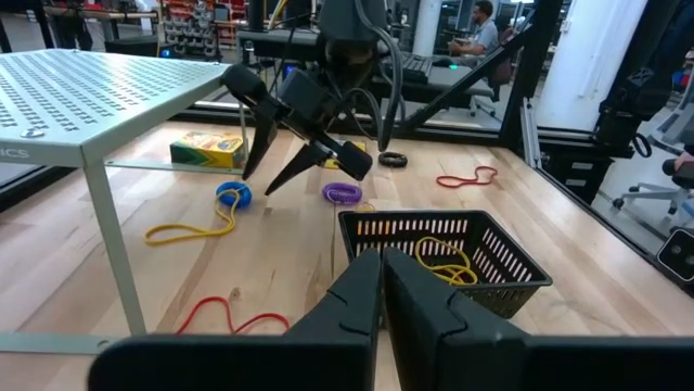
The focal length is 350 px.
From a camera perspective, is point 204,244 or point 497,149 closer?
point 204,244

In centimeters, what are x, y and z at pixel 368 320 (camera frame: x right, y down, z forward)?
(0.3, 2.2, 6.2)

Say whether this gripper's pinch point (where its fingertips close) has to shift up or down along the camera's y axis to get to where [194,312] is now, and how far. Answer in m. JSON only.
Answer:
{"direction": "down", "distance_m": 0.072}

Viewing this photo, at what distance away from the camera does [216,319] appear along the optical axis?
0.911 ft

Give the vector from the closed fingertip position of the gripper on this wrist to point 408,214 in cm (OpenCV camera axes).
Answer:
(4.7, -0.4, 23.9)

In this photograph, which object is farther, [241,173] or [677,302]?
[241,173]

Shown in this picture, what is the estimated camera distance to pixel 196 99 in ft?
1.018

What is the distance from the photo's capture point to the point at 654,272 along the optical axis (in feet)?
1.280

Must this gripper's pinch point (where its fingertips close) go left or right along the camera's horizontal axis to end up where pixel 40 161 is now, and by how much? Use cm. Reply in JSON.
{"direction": "left", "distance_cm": 16.2}

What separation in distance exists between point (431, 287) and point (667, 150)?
147.62 inches

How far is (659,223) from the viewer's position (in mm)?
2670

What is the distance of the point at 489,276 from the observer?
33.9cm

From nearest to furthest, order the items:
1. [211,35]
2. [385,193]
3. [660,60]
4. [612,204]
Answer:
[385,193] < [660,60] < [612,204] < [211,35]

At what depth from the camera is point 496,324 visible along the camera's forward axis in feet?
0.201

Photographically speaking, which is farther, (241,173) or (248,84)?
(241,173)

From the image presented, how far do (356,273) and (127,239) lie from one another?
360mm

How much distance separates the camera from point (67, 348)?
24.3 centimetres

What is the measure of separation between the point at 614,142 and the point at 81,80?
3.114ft

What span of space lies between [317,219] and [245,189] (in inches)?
4.20

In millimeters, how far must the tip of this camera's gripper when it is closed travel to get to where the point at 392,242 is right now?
251

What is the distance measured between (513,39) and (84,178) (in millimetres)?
760

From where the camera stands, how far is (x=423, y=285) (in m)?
0.078

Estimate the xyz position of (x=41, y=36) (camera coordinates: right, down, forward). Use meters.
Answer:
(-3.477, -1.830, 3.925)

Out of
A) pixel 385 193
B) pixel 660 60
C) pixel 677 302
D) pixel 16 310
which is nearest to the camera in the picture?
pixel 16 310

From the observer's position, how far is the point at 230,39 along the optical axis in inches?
168.92

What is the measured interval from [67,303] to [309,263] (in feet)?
0.660

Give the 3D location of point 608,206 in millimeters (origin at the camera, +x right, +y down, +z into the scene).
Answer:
(2152, 66, 2893)
